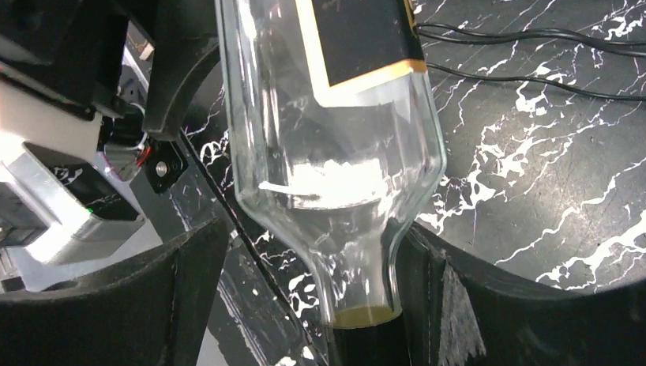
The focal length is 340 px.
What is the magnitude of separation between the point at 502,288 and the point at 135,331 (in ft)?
0.262

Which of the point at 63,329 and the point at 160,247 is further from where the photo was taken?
the point at 160,247

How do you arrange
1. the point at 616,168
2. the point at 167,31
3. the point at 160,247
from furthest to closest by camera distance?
the point at 616,168
the point at 167,31
the point at 160,247

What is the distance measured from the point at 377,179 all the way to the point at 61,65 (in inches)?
4.52

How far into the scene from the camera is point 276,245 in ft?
1.318

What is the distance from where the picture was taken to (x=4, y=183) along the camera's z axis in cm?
11.2

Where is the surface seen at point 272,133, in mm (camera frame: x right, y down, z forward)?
(-17, -16, 113)

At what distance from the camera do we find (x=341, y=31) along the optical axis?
110mm

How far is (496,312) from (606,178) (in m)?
0.281

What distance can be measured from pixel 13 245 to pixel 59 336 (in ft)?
0.262

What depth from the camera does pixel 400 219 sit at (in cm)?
10.9

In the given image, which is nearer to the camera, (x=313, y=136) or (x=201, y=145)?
(x=313, y=136)

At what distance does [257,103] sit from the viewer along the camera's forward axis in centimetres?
11.4

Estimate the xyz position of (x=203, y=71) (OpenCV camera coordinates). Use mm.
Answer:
(-62, -58, 178)

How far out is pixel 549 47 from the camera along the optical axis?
27.9 centimetres

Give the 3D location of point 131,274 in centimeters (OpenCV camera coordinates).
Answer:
(-4.6, 2.2, 8.2)

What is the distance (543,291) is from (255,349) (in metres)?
0.415

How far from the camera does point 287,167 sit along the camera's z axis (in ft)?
0.365

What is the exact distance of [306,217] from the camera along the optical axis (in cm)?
11.1

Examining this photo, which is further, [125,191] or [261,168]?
[125,191]

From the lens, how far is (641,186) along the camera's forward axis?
0.255 m

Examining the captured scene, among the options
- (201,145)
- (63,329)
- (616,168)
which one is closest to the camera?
(63,329)

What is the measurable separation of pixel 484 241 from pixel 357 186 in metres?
0.243
